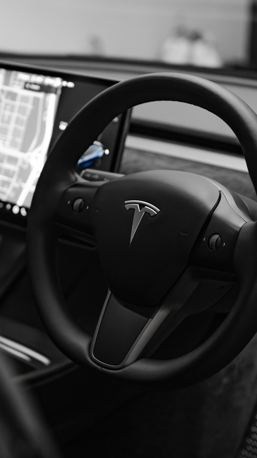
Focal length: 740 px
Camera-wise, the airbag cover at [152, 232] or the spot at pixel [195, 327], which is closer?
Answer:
airbag cover at [152, 232]
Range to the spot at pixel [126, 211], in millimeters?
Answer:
872
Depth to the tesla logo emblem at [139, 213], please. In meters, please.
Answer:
0.856
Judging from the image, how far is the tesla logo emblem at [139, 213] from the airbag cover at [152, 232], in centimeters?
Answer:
2.9
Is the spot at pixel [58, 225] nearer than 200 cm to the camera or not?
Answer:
Yes
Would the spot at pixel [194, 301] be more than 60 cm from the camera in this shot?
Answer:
Yes
